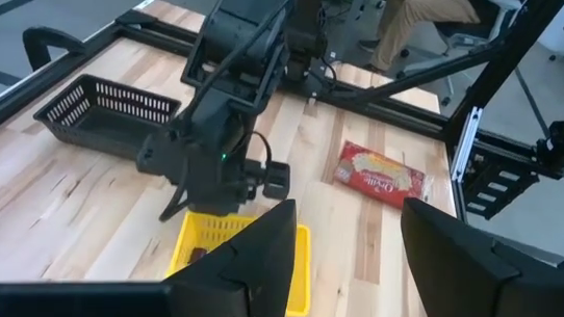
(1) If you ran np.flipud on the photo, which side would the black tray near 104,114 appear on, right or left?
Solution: left
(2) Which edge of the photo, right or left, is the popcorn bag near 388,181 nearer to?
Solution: right
